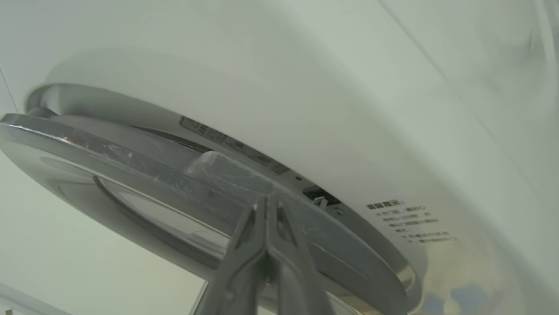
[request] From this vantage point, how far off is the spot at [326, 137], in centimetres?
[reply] Approximately 14.4 centimetres
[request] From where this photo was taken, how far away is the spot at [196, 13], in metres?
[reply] Approximately 0.115 metres
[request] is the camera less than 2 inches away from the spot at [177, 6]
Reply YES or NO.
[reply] NO
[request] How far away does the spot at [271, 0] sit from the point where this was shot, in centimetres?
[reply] Approximately 10.4 centimetres
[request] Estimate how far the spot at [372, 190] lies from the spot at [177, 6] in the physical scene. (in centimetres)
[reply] Approximately 12.2 centimetres
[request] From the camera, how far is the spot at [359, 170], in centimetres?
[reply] Approximately 15.3 centimetres
